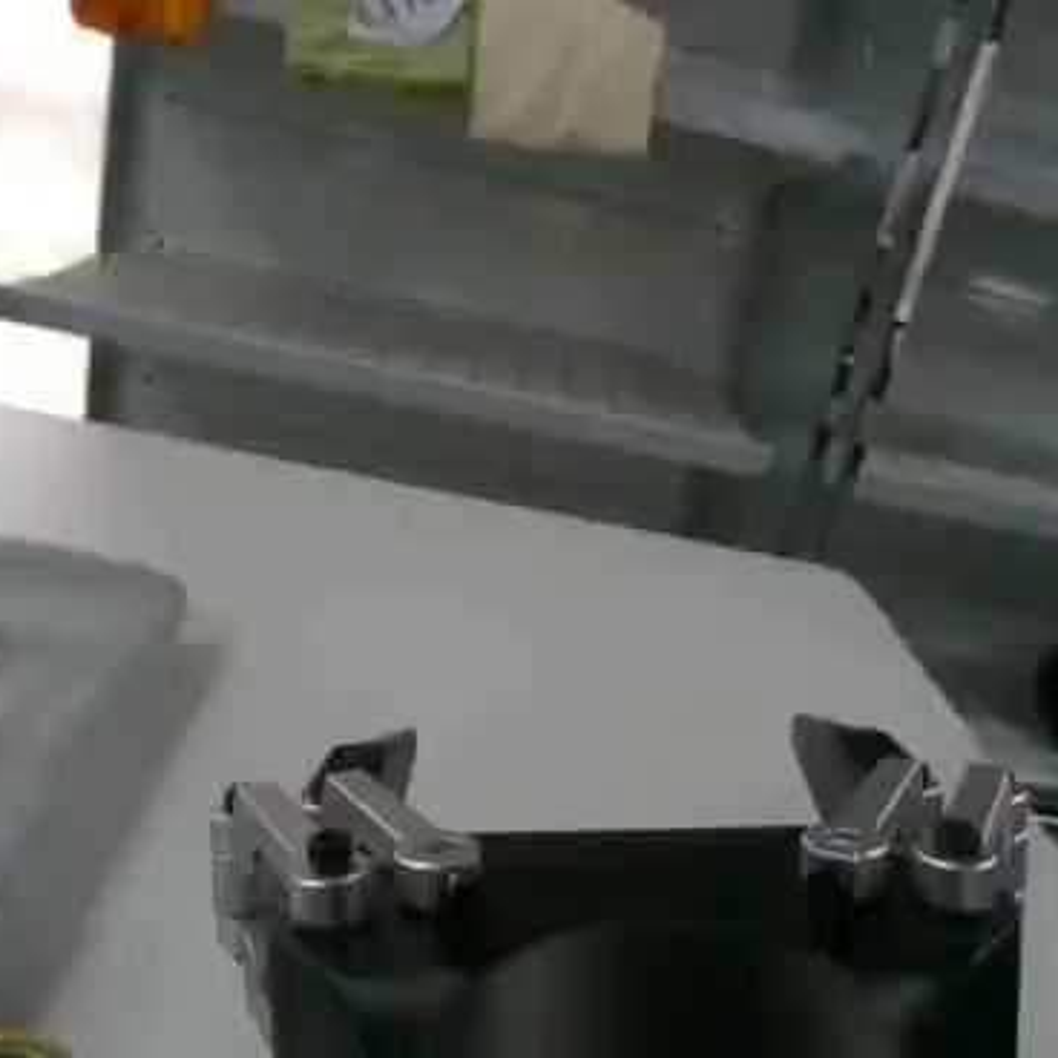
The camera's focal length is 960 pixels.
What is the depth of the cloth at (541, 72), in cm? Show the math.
Actual size ≈ 18.8 cm
Endpoints: (477, 67), (657, 81)
Size in the image = √((657 − 477)² + (81 − 67)²) = 181 px
Depth = focal length × actual size ÷ size in the image = 960 × 18.8 ÷ 181 = 99.7 cm
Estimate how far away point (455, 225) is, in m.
1.384
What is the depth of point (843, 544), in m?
1.557
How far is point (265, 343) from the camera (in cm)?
106.2
